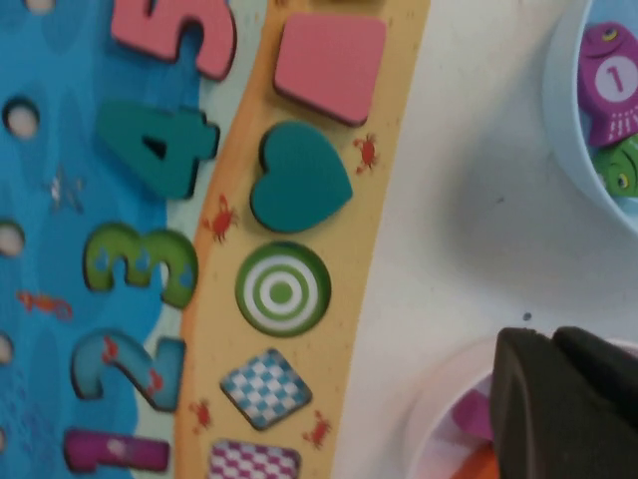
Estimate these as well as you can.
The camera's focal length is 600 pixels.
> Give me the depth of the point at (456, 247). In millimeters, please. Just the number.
228
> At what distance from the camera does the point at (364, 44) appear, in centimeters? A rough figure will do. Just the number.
19
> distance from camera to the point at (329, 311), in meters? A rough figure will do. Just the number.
0.23
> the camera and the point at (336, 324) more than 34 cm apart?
no
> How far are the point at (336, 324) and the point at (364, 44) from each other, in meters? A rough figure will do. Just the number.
0.10
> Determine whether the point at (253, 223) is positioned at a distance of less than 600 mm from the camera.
yes
